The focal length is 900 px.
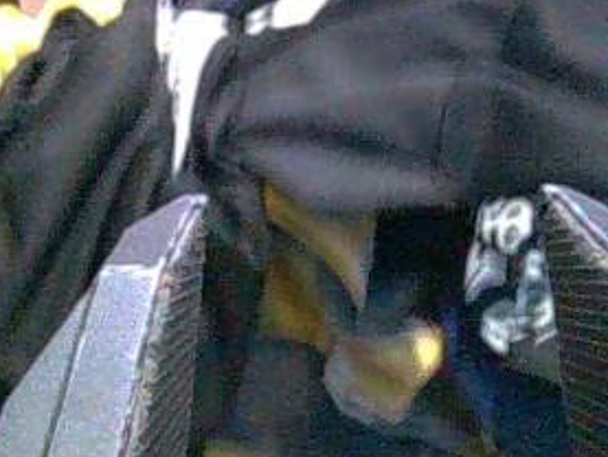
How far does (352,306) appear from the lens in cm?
25.1

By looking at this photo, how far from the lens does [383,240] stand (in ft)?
0.817

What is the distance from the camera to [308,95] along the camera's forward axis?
0.823 feet

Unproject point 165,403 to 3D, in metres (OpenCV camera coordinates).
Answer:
(-0.013, 0.016, 0.087)

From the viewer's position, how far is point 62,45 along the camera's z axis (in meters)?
0.339

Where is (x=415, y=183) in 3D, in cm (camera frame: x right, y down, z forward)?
(2.8, -1.1, 22.5)

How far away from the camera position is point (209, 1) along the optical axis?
1.083 feet

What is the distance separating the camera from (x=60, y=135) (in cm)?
26.3

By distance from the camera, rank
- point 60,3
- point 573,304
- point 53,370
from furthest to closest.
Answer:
point 60,3 → point 573,304 → point 53,370

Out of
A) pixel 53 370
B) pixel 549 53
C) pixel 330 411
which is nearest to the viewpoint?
pixel 53 370

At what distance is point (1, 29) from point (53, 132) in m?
0.204

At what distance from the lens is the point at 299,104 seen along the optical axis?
9.82 inches

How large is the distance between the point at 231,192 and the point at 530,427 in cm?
9.9

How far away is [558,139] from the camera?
0.725 ft

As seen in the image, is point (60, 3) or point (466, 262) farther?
point (60, 3)

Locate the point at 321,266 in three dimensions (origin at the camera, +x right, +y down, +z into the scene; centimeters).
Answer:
(0.4, 1.0, 24.2)

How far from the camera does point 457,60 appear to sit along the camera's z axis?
0.242 m

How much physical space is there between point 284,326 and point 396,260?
0.133ft

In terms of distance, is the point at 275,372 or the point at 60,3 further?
the point at 60,3

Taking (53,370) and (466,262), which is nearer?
(53,370)

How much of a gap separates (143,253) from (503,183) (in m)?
0.146

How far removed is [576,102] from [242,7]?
0.142 metres
